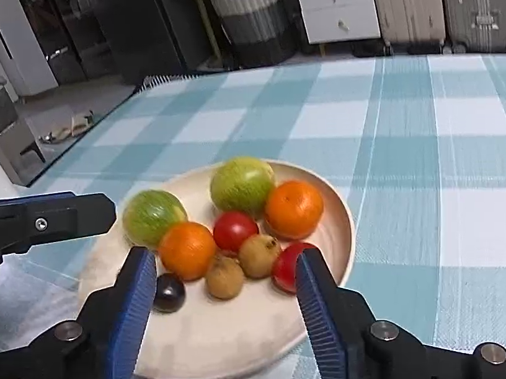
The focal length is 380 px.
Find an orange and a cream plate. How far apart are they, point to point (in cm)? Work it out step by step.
Orange: pixel (294, 205), depth ≈ 25.2 cm
Cream plate: pixel (208, 342), depth ≈ 21.6 cm
Gap in the image plane ≈ 10.0 cm
Depth gap = 25.2 - 21.6 = 3.6 cm
Distance = sqrt(gap in the image plane^2 + depth gap^2) = sqrt(10.0^2 + 3.6^2) = 10.6 cm
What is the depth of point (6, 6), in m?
2.459
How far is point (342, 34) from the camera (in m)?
1.586
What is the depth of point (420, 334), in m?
0.177
